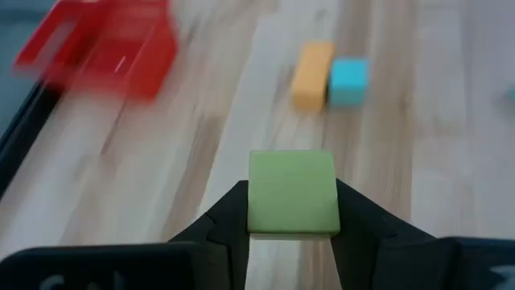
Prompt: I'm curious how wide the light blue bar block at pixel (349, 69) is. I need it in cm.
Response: 3.2 centimeters

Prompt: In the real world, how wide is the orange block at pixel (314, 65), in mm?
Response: 30 millimeters

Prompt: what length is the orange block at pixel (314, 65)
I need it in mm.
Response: 66 millimeters

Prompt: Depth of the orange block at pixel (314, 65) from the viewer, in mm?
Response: 241 millimeters

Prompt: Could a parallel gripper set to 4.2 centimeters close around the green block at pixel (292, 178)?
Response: yes

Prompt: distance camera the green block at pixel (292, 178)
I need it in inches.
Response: 3.6 inches

